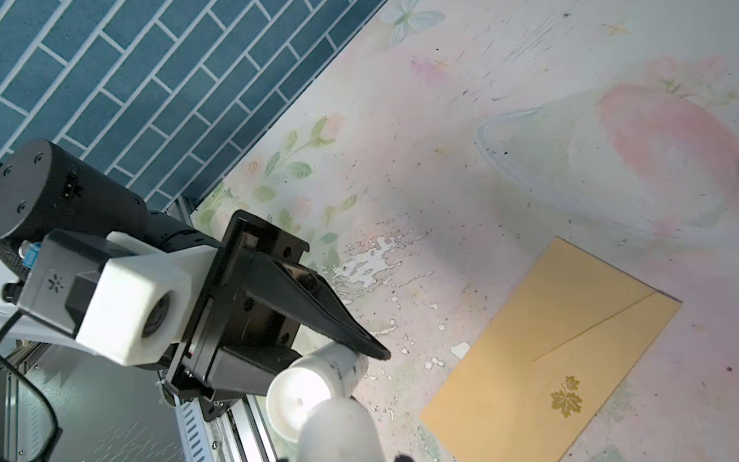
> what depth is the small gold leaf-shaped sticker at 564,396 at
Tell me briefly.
The small gold leaf-shaped sticker at 564,396 sits 34.6 cm from the camera.
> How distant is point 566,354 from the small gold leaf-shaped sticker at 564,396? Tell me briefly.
As the crow flies, the small gold leaf-shaped sticker at 564,396 to point 566,354 is 3.5 cm.
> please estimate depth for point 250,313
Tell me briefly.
Point 250,313 lies at roughly 20.6 cm from the camera.
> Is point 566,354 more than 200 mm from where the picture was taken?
Yes
